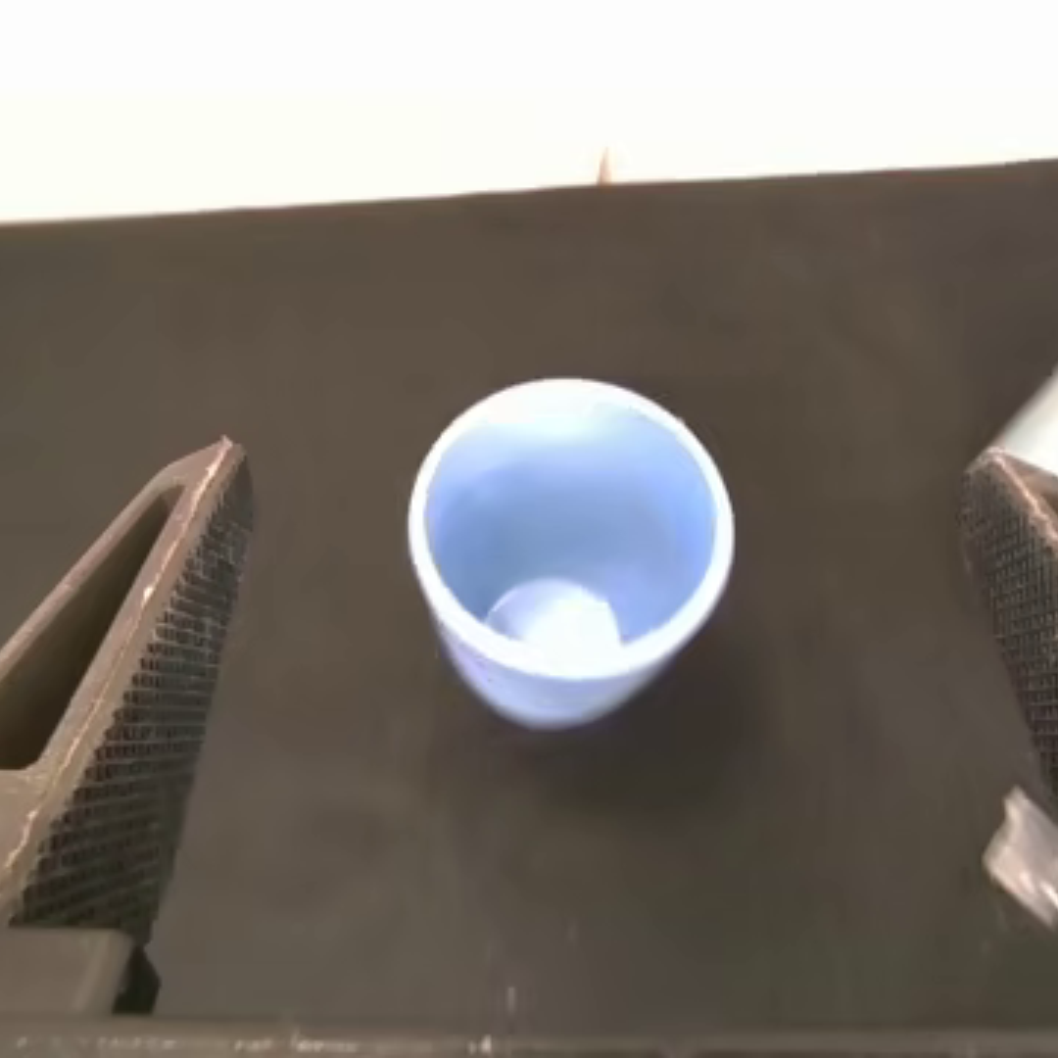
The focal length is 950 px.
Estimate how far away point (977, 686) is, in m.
0.313
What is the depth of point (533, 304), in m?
0.381
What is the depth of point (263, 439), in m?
0.356
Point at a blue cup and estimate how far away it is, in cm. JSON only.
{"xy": [571, 551], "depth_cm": 30.9}
